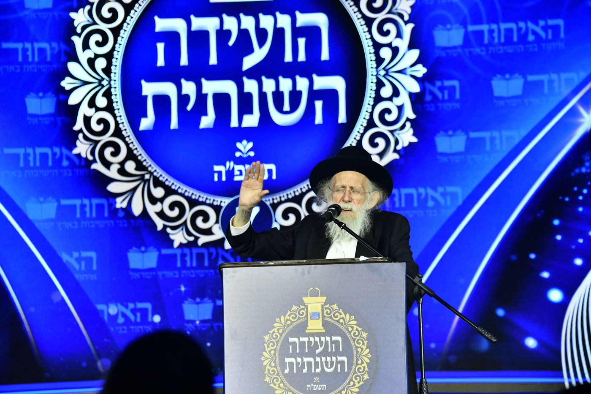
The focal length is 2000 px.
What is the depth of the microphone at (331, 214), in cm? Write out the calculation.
Edges: (339, 204), (323, 222)
Physical size across the line of sight ≈ 8.7 cm
Size in pixels = sqrt((339 - 323)^2 + (222 - 204)^2) = 24 px
Distance from the camera = focal length * physical size / size in pixels = 2000 * 8.7 / 24 = 725.0 cm
